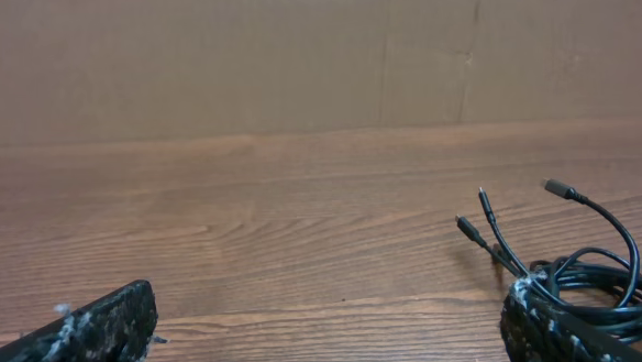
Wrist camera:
The z-distance from the camera to the spot at 155,215 is 0.419 meters.
The z-distance from the camera to the spot at 358,188 is 0.452 meters.
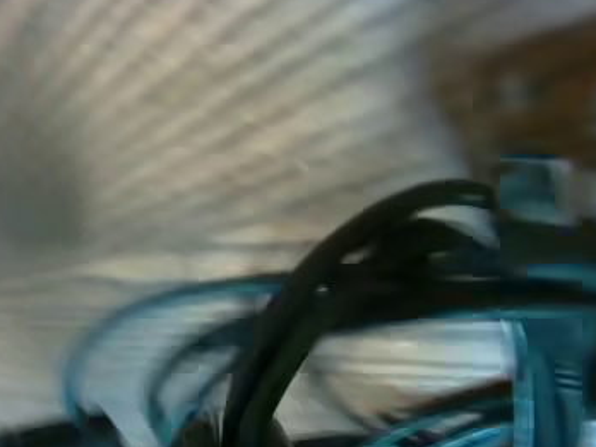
The z-distance from the camera to the spot at 333,427 is 0.187 meters.
The z-distance from the camera to the spot at 518,339 is 0.132 meters.
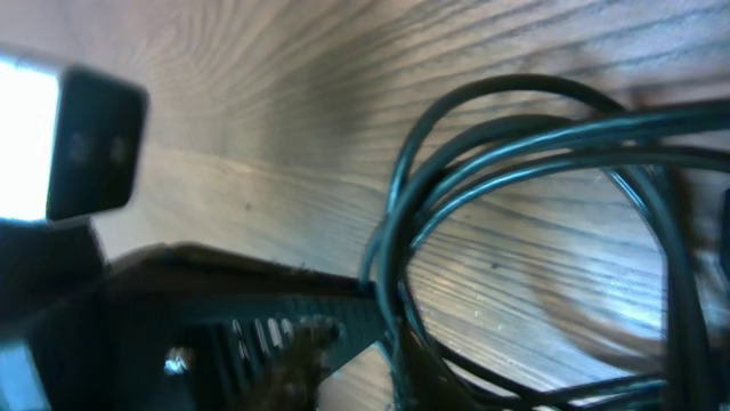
The z-distance from the camera to the spot at 104,376 is 0.095 meters.
The z-distance from the camera to the spot at 45,147 is 0.094 meters.
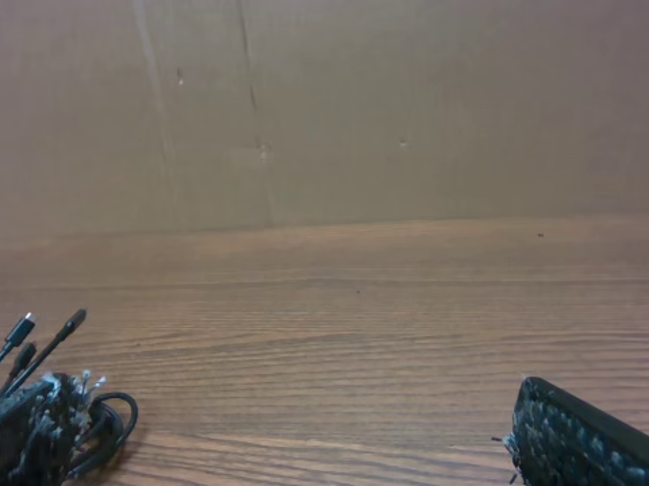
The z-distance from the camera to the spot at 150,280 is 0.544 meters.
The z-distance from the camera to the spot at 110,53 is 0.574 meters.
